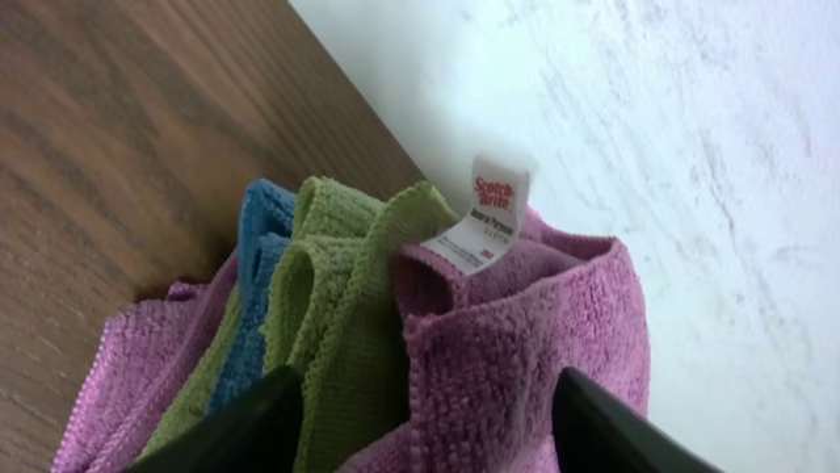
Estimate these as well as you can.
> need to line up on the cloth at (331, 301), how much each way
Roughly is fine. Spell it out.
left by two centimetres, up by two centimetres
> distance camera the cloth at (331, 301)
Roughly is fine. Spell it out.
ten centimetres
